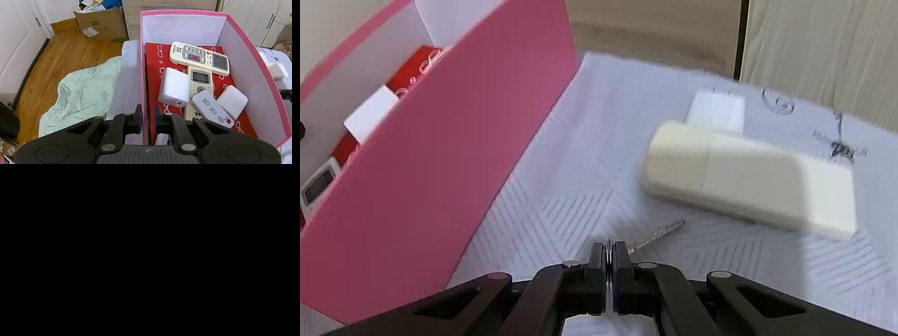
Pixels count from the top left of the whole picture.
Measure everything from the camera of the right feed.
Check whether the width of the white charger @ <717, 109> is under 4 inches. Yes
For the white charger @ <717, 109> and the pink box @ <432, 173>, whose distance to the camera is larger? The white charger
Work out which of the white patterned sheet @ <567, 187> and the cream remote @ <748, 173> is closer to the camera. The cream remote
